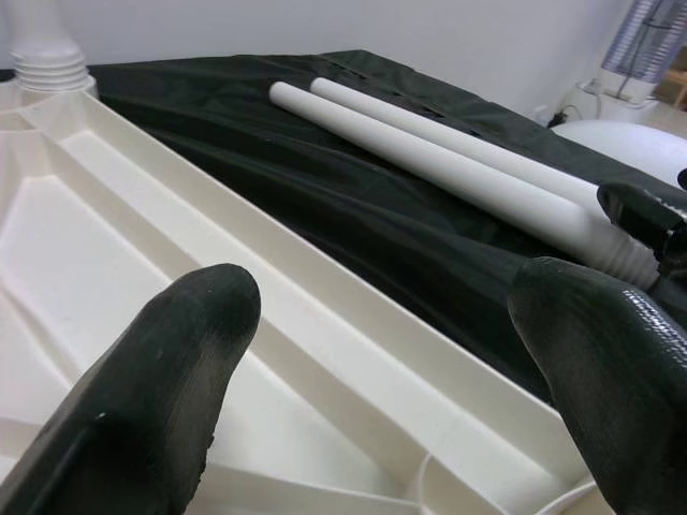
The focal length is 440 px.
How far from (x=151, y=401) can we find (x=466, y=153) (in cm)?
39.6

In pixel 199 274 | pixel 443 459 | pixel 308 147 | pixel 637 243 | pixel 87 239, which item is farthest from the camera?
pixel 308 147

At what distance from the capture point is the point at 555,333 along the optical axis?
0.082 meters

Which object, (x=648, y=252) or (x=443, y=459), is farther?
(x=648, y=252)

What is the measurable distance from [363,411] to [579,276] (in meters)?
0.128

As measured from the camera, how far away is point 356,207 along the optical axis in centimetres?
32.7

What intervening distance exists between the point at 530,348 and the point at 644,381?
3.2 centimetres

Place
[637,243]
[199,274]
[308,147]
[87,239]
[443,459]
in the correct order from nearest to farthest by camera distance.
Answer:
[199,274], [443,459], [87,239], [637,243], [308,147]

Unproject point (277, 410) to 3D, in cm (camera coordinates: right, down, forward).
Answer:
(-3.1, 6.7, 18.9)

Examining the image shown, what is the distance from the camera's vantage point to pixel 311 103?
0.437m

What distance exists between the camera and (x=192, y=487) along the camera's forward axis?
71 mm

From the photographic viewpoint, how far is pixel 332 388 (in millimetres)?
194

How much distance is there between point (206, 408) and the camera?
0.073 meters

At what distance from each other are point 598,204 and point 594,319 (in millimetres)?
332

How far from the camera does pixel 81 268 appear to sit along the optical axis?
0.229m

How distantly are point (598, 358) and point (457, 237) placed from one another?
0.830 feet

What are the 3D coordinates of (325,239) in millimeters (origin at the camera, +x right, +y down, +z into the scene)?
(-16, -11, 300)

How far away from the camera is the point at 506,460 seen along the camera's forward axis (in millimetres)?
189

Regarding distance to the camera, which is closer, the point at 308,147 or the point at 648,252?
the point at 648,252

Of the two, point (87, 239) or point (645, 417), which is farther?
point (87, 239)

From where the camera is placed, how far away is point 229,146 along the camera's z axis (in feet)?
1.176

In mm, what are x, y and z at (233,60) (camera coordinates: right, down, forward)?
(-144, -241, 535)
